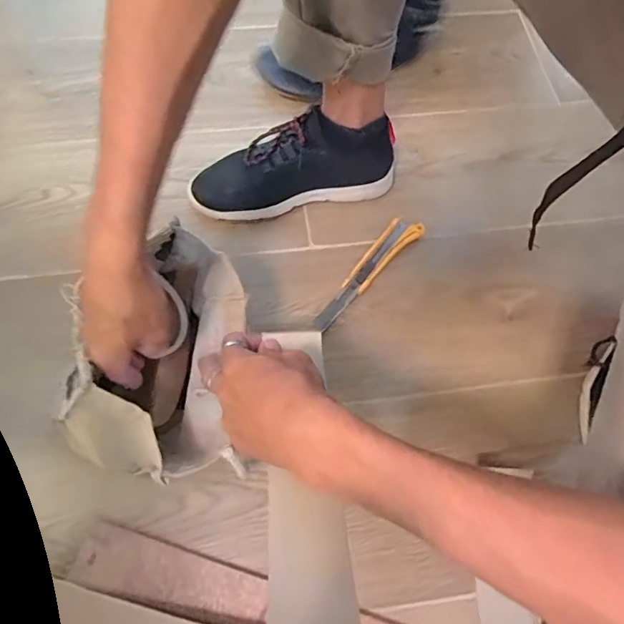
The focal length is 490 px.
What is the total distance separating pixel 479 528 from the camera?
0.732 feet

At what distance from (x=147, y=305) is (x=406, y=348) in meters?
0.34

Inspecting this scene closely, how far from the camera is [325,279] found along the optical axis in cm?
61.1

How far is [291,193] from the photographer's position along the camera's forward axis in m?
0.62

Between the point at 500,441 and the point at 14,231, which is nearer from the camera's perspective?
the point at 500,441

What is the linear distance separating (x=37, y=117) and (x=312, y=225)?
42.8 centimetres

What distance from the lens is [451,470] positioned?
0.24 m

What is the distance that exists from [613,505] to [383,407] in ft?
1.09

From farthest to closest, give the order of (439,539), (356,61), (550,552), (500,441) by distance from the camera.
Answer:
1. (500,441)
2. (356,61)
3. (439,539)
4. (550,552)

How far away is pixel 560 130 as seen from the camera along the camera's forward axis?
2.304ft

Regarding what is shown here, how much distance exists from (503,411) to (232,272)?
0.34 metres

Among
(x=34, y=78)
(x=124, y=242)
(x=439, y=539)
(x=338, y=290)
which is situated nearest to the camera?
(x=439, y=539)

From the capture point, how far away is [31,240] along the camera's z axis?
613 mm

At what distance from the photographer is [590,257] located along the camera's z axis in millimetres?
620

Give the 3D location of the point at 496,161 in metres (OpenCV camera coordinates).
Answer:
(0.260, -0.212, 0.685)

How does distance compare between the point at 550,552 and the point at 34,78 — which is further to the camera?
the point at 34,78

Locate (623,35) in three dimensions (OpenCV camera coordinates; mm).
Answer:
(204, -181, 317)

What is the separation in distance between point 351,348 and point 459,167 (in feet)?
1.02

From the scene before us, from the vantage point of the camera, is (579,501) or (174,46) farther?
(174,46)

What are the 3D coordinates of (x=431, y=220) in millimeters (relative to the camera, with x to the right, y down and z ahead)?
(158, -120, 641)

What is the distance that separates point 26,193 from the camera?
25.21 inches

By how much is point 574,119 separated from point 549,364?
38.1 cm

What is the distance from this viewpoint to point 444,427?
1.786 ft
